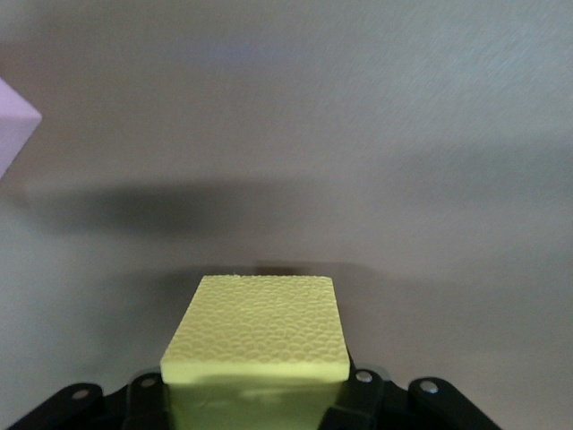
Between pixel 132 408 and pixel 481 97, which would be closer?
pixel 132 408

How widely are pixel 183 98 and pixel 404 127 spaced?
0.116m

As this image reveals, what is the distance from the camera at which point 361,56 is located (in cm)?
16.8

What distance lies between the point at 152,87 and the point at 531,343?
9.81 inches

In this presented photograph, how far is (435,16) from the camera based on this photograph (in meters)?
0.160

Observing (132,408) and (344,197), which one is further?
(344,197)

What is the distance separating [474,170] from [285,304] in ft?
0.383

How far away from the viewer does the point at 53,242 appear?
21.3 cm

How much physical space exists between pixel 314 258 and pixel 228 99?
0.318ft

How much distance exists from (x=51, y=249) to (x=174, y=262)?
8.1 centimetres

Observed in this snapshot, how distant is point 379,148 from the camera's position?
17.7cm

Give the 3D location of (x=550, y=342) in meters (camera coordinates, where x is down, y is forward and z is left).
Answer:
(0.069, 0.188, -0.143)

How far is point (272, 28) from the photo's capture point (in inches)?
6.68

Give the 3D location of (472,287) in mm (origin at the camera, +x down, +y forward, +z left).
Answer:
(38, 187, -100)

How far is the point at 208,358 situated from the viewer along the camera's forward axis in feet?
0.349

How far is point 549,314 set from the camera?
7.28 inches

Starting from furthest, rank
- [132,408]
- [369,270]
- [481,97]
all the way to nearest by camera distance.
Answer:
[369,270] → [481,97] → [132,408]

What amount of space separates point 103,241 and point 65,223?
0.084 ft

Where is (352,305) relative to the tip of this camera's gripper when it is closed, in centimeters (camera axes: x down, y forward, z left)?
(-0.9, 3.4, -4.7)

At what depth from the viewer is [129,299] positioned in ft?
0.707

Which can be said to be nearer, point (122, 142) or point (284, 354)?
point (284, 354)

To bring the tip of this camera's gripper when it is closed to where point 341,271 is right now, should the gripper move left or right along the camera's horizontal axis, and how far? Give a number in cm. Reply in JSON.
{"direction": "right", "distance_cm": 4.0}

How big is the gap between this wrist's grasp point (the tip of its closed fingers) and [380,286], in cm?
7.2

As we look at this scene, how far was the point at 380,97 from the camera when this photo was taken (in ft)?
0.561

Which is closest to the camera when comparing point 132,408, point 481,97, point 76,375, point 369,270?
point 132,408

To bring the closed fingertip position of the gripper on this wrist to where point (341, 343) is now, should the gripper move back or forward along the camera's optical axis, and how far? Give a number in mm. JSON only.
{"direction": "back", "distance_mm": 50}

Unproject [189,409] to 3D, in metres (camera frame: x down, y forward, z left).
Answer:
(0.062, 0.110, 0.032)
